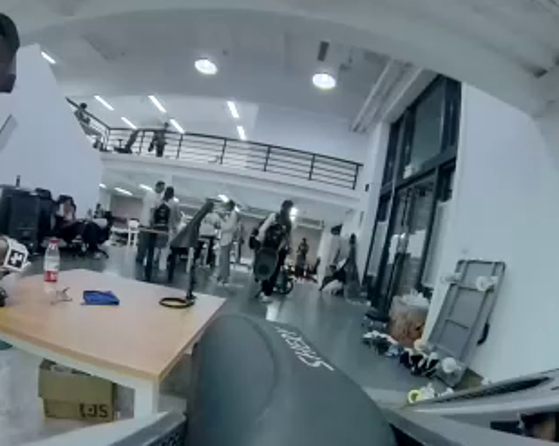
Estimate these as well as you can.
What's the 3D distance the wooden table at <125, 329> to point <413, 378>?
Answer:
2.27m
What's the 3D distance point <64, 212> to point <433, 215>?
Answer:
6.27m
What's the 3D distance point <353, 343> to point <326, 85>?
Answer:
5.72m
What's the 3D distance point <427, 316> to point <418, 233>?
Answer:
1.78m
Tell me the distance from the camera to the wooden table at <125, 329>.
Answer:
0.79m
